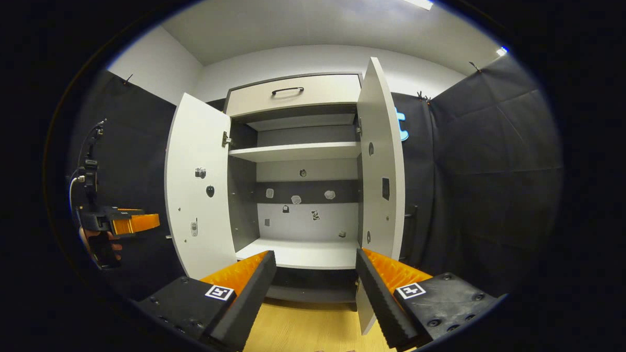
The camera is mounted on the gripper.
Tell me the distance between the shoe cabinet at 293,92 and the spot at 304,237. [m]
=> 0.700 m
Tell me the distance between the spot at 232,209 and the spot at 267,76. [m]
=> 1.165 m
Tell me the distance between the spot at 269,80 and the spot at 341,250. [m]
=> 0.802 m
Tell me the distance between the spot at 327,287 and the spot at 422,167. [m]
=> 0.867 m
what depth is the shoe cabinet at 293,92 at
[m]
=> 0.488 m
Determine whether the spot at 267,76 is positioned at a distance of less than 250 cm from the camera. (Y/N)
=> Y
